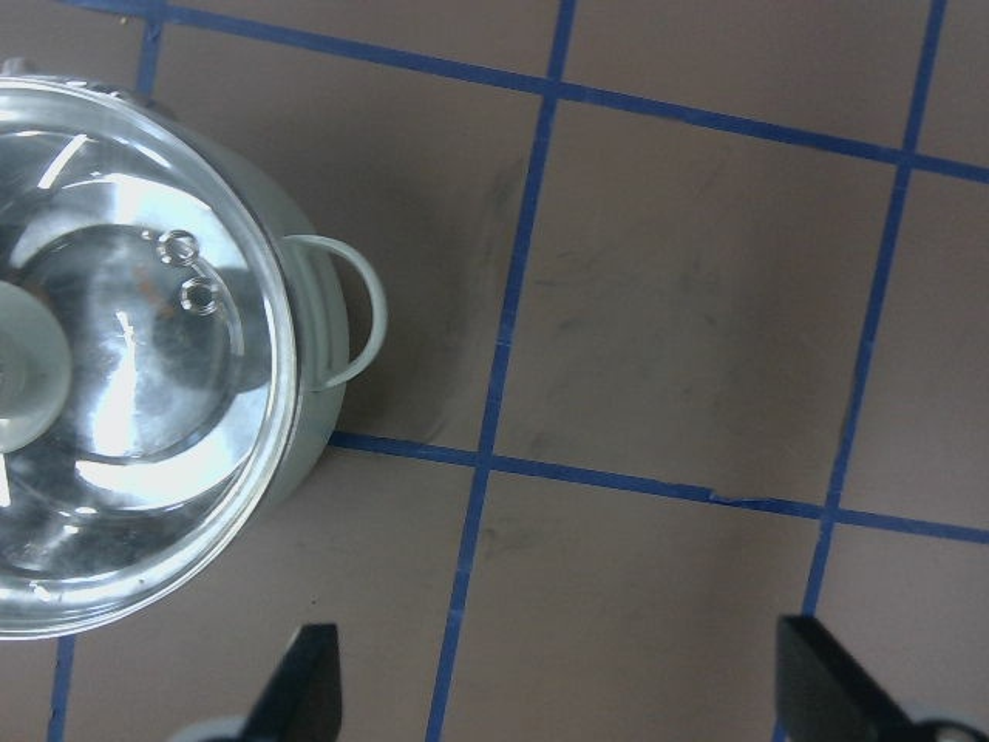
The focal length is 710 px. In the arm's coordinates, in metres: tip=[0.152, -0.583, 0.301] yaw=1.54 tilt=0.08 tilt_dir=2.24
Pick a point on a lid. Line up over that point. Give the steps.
Lid: at (139, 401)
Where the gripper would land: (492, 441)
Offset right in the picture ≈ -0.200 m
Offset up in the picture ≈ 0.034 m
Picture right, in the arm's axes = (cos(yaw), sin(yaw)) = (cos(1.54), sin(1.54)) = (0.031, 1.000)
Picture up, in the arm's axes = (-sin(yaw), cos(yaw)) = (-1.000, 0.031)
Move = offset right · picture right + offset up · picture up = -0.200 · (0.031, 1.000) + 0.034 · (-1.000, 0.031) = (-0.040, -0.199) m
New position = tip + move = (0.152, -0.583) + (-0.040, -0.199) = (0.112, -0.782) m
Distance to move = √((-0.040)² + (-0.199)²) = 0.203 m
Lined up to begin with (within 0.02 m)? 0.203 ≥ 0.02, so no
